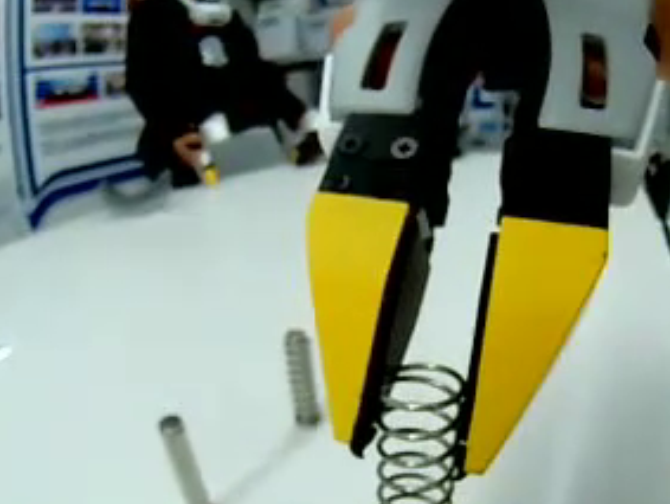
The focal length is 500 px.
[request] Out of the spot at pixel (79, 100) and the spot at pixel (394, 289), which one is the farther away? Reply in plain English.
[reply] The farther one is the spot at pixel (79, 100).
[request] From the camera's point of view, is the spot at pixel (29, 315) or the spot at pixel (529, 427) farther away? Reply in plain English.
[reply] The spot at pixel (29, 315) sits farther back.
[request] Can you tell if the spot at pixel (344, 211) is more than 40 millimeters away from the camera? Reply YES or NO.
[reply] YES.
